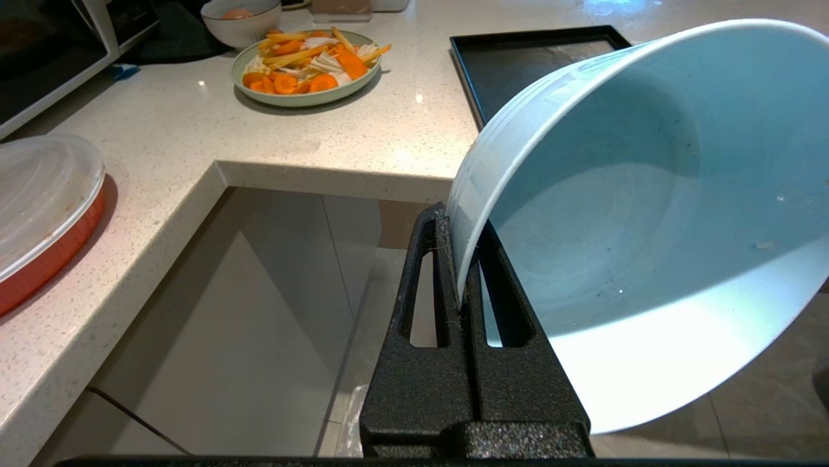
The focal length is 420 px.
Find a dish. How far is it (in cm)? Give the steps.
Pixel: (309, 67)
Endpoints: (231, 71), (379, 63)
Apparent size = √((379 - 231)² + (71 - 63)²) = 148 px
Real size ≈ 18.6 cm
Distance = focal length × real size / apparent size = 420 × 18.6 / 148 = 52.8 cm
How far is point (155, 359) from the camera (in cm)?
41.5
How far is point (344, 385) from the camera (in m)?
1.108
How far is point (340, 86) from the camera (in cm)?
49.2
